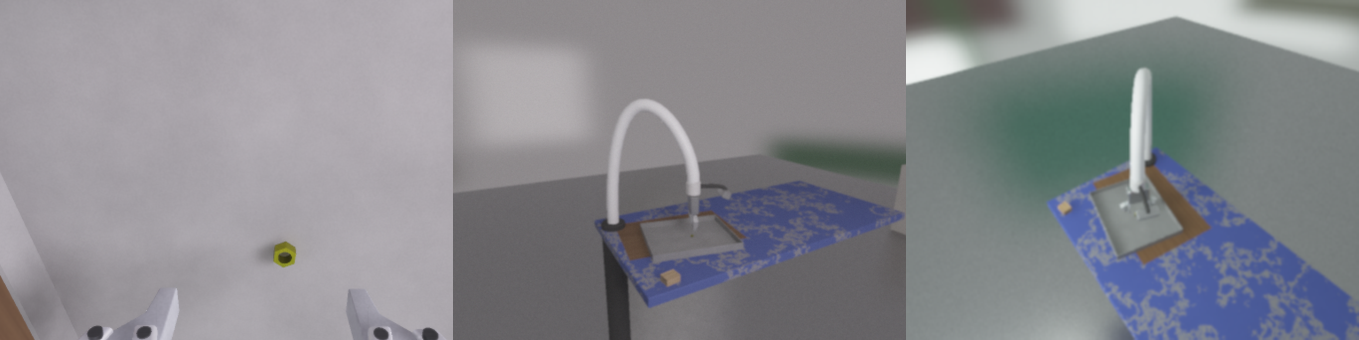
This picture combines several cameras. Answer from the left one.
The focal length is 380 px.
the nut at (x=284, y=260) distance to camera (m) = 0.173
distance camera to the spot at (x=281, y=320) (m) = 0.193
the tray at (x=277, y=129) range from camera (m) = 0.149
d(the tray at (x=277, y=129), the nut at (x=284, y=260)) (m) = 0.062
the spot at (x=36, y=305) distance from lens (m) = 0.183
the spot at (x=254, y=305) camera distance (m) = 0.190
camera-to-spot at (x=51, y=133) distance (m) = 0.160
